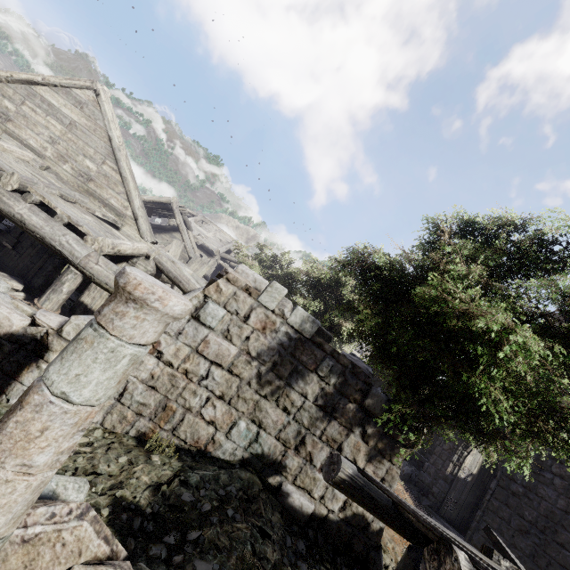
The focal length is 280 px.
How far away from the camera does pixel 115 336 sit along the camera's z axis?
2051 mm

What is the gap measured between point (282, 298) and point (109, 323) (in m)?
3.35

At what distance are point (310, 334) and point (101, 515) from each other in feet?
11.4

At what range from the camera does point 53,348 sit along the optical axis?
4.25 m

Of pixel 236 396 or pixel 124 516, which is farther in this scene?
pixel 236 396

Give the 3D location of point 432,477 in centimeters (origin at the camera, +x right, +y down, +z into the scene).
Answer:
(629, 823, 1216)

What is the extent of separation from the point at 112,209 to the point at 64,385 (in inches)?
330

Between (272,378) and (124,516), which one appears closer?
(124,516)

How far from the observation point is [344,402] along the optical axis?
16.7ft

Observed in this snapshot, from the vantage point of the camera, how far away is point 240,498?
4.04 metres

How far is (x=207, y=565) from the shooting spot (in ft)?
9.43

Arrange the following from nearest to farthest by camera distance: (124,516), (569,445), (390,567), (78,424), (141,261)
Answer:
1. (78,424)
2. (124,516)
3. (569,445)
4. (390,567)
5. (141,261)

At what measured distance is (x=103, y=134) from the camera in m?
8.95

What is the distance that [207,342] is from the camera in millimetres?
4672

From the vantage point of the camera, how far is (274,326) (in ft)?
16.3

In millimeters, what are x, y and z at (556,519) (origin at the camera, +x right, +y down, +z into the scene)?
(7888, 6826, 8289)

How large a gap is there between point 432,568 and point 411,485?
13.4 meters

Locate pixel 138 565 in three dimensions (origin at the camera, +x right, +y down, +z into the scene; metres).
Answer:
(-1.34, 2.56, 2.60)

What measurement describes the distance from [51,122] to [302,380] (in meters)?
10.8

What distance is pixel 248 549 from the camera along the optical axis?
3.42m

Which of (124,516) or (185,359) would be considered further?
(185,359)

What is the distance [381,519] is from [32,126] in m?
12.8

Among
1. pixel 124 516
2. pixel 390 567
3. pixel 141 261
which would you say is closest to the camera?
pixel 124 516
